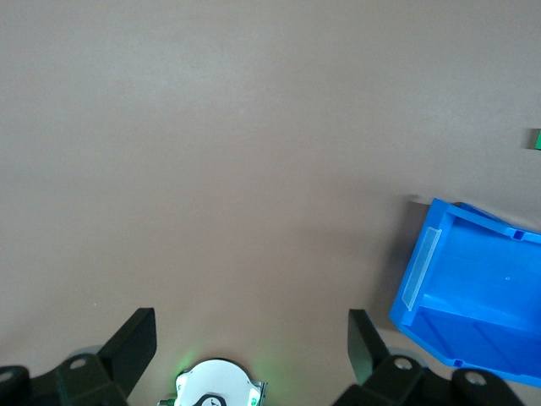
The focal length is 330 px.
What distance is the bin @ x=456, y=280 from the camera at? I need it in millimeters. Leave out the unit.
630
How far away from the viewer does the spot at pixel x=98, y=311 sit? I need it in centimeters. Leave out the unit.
70.8
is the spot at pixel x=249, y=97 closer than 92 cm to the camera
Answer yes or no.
Yes.
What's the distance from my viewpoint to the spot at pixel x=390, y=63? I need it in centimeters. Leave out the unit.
54.8
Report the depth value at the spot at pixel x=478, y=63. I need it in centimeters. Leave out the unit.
54.0
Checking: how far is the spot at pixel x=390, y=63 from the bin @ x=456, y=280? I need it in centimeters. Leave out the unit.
42.4
